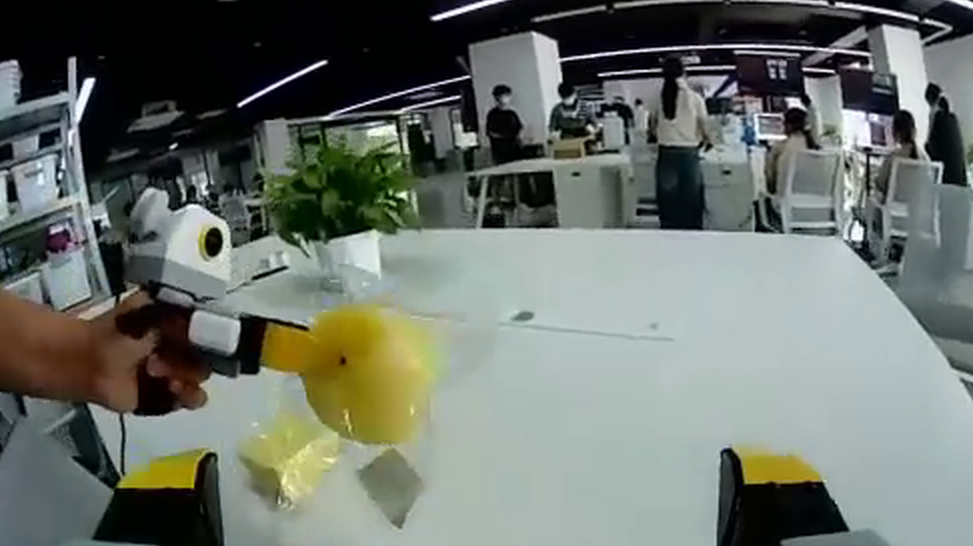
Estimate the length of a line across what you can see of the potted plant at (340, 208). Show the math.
Real size ~ 26.8 cm
Edge pixels: (335, 145), (346, 267)
Apparent size = sqrt((346 - 335)**2 + (267 - 145)**2) = 122 px
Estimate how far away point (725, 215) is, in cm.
259.1
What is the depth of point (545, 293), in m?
0.787
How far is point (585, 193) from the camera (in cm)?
311.9
